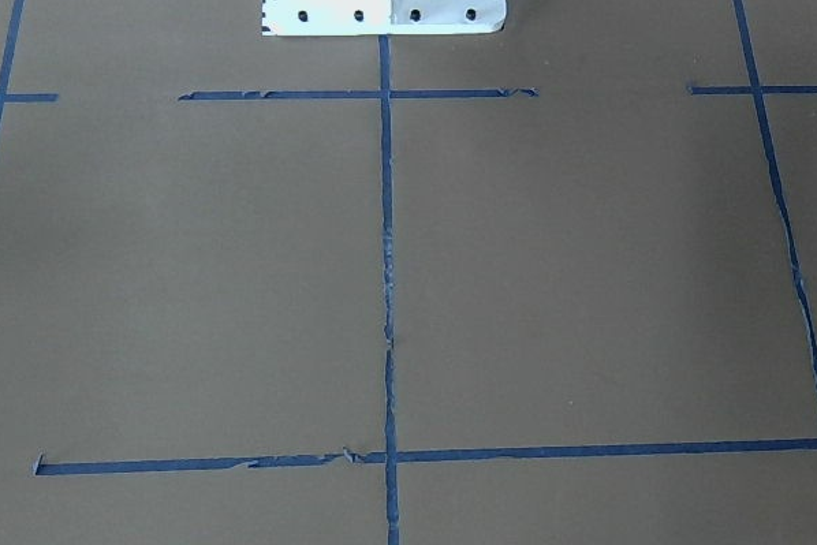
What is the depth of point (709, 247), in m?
0.937
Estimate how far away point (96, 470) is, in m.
0.816
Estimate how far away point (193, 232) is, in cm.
92.0
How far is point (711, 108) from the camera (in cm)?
101.1
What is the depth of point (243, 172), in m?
0.951
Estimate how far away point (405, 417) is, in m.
0.849
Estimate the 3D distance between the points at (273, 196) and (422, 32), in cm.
25.8
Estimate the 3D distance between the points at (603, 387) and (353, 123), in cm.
37.5
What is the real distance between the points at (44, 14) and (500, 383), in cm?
64.1
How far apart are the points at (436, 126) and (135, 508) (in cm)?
47.9
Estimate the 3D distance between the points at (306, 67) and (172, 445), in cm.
43.1
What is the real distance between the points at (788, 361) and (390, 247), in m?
0.396
